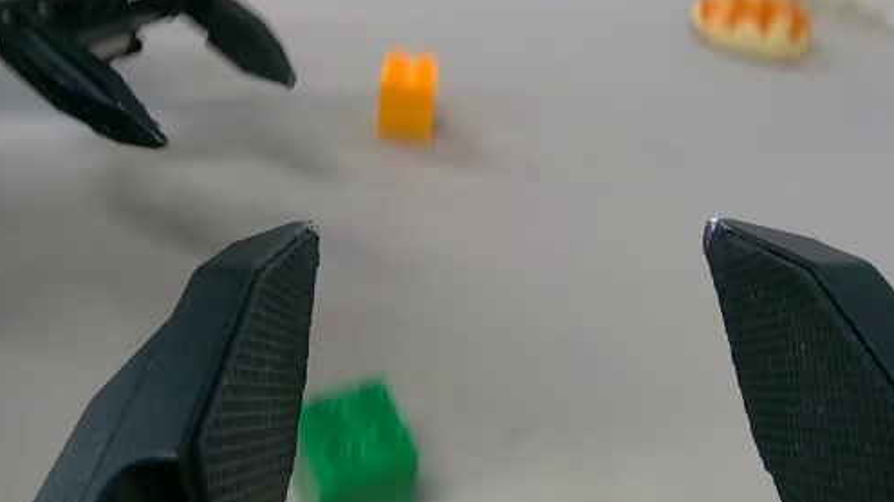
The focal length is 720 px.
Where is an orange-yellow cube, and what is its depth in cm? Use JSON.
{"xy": [409, 92], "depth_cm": 38.6}
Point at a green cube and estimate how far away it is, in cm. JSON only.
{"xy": [358, 459], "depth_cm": 20.4}
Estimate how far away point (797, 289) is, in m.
0.08
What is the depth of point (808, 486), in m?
0.08
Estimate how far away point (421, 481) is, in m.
0.23
